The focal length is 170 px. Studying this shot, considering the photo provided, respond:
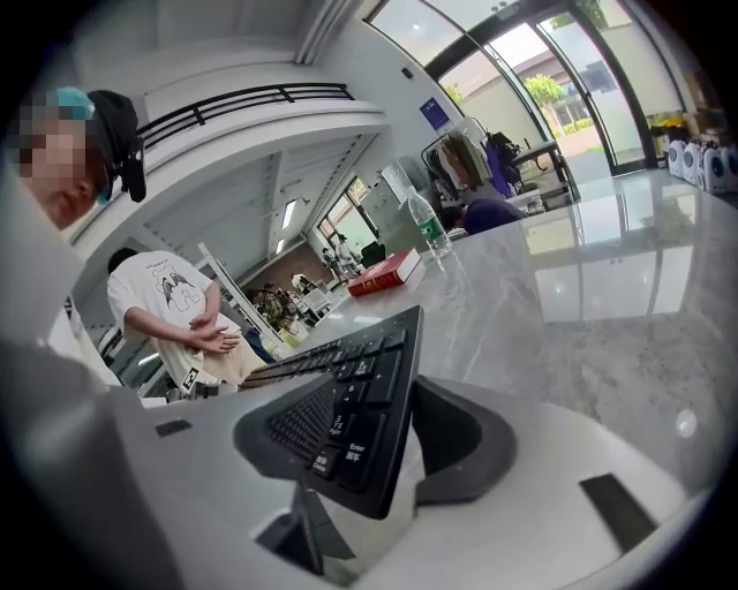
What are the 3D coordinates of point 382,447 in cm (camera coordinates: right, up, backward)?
(0.5, -8.2, -7.2)

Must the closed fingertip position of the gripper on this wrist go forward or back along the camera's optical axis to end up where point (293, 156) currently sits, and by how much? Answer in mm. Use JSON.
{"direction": "forward", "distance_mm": 2464}

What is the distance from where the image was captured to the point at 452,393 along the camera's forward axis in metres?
0.074

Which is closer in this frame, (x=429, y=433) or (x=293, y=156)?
(x=429, y=433)

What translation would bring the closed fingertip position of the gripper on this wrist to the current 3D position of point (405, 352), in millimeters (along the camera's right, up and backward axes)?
(28, 13, -1)

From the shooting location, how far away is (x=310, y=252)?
4.944 meters

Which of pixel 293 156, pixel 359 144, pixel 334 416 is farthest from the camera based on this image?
pixel 359 144

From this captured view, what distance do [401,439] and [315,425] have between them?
4.9cm

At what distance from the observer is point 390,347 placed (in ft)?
0.374

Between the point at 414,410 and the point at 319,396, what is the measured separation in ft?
0.186

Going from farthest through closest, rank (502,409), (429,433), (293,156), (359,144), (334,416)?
(359,144)
(293,156)
(334,416)
(429,433)
(502,409)

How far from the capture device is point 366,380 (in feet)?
0.347

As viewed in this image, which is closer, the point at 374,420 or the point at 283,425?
the point at 283,425

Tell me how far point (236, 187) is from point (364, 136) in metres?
2.597

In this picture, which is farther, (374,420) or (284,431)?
(374,420)

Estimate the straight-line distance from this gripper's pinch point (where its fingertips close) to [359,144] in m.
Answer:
4.329

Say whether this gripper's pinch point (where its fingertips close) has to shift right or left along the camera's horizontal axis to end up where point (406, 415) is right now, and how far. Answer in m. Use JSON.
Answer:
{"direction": "right", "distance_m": 0.025}

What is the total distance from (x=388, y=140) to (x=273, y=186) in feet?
7.717

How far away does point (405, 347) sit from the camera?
110 millimetres

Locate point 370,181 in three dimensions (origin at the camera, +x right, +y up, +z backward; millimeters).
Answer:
(-40, 2223, -3209)

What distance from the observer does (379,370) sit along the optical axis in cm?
10.6

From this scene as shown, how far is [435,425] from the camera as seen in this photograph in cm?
7.5

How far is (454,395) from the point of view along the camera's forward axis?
2.84 inches

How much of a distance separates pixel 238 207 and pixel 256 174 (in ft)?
2.863

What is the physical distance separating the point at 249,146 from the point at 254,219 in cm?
263.7

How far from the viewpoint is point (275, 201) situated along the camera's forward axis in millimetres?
3500

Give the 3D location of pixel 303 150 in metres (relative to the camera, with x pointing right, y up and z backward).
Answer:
(-1.296, 2.640, -2.629)
